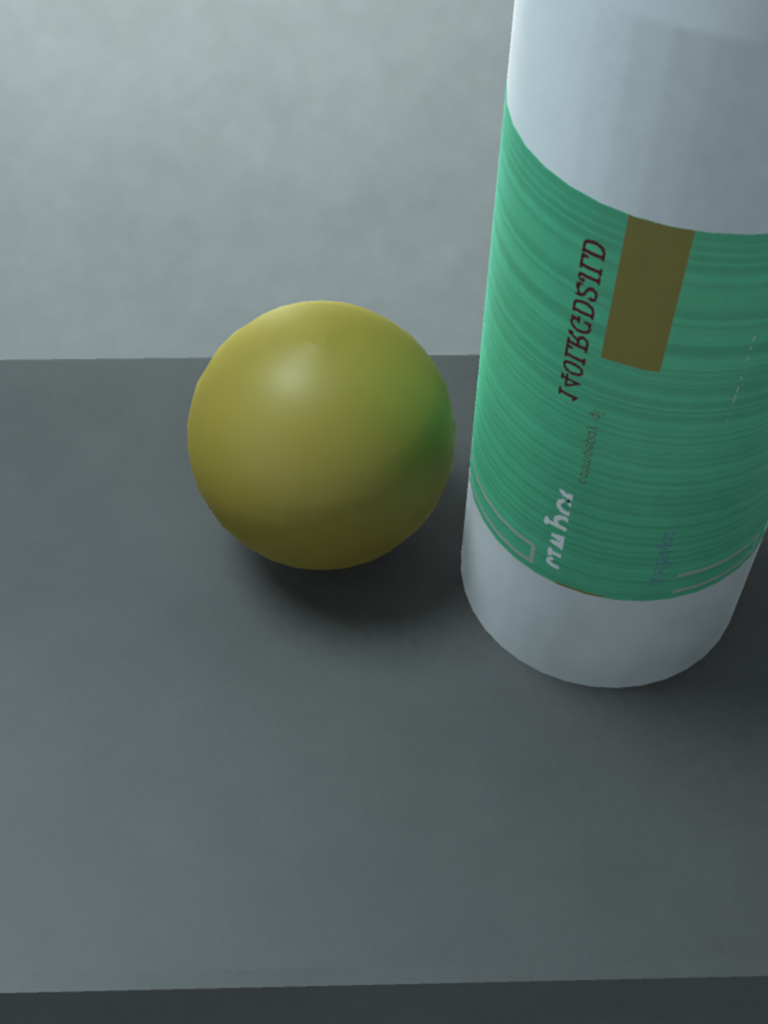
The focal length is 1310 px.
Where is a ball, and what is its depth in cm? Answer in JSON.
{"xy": [321, 435], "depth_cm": 30.9}
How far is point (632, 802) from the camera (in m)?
0.319
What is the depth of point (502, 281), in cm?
26.5
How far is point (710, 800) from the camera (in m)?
0.320
